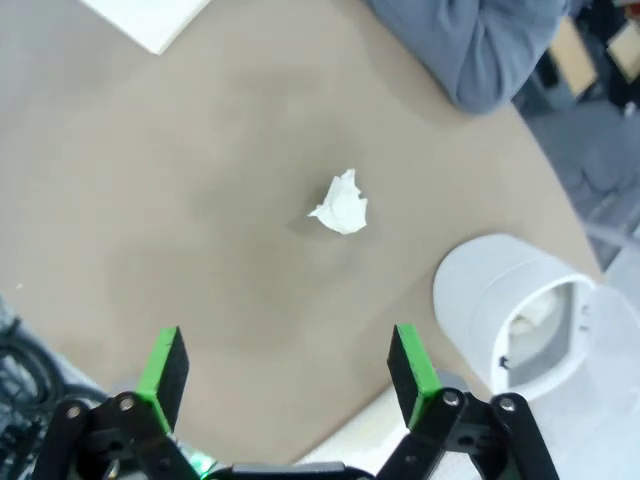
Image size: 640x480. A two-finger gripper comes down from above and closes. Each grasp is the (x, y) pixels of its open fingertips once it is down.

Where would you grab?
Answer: [[316, 180], [371, 217]]

